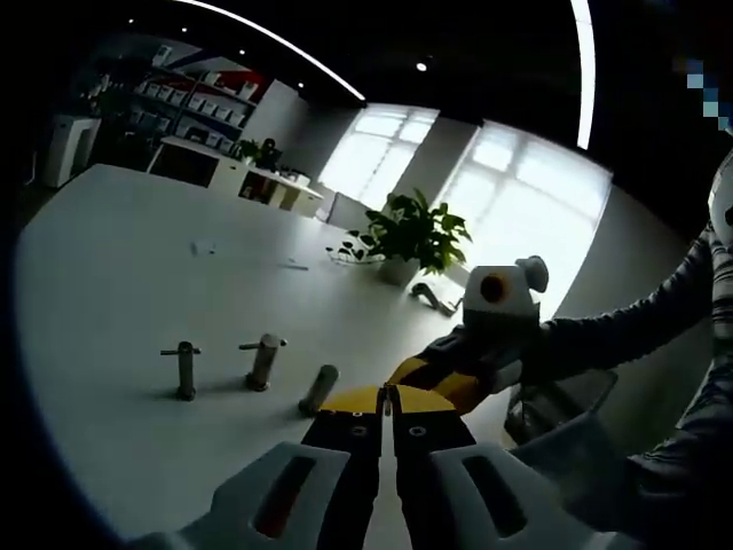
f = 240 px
How far off is the spot at pixel <301, 194> from whoever took this picture? Use a full sentence. From the lens, the spot at pixel <301, 194> is about 3.08 m away.
What depth would a depth sensor at the camera report for the spot at pixel <251, 452>? Use a full sentence. The camera sees the spot at pixel <251, 452> at a depth of 0.15 m.
Relative to the camera, is the spot at pixel <332, 219> farther off than the spot at pixel <480, 151>? Write 1 for yes and 0 for no. 0
Which is nearest the camera out of the spot at pixel <305, 139> and the spot at pixel <434, 248>? Use a full sentence. Comparing how far the spot at pixel <305, 139> and the spot at pixel <434, 248> are from the camera, the nearer is the spot at pixel <434, 248>.
how far away is the spot at pixel <443, 308> from the camera in this shot
Use a full sentence. Along the camera's viewing axis, the spot at pixel <443, 308> is 0.93 m out.
